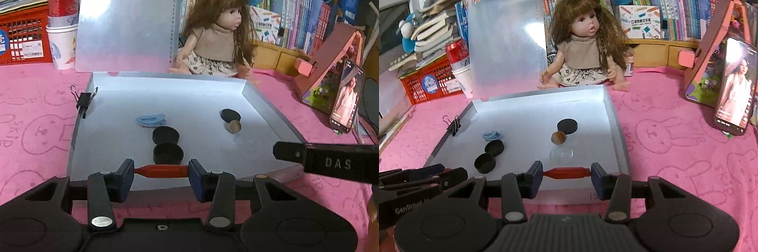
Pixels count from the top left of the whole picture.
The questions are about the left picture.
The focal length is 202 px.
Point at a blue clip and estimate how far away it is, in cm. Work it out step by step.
Position in the image: (151, 119)
Edges: (137, 123), (166, 119)
Apparent size = √((166 - 137)² + (123 - 119)²) = 29 px
Actual size ≈ 3.8 cm
Distance = focal length · actual size / apparent size = 202 · 3.8 / 29 = 26.5 cm
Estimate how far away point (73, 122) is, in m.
0.259
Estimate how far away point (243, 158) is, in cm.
24.3
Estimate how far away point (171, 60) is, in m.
0.429
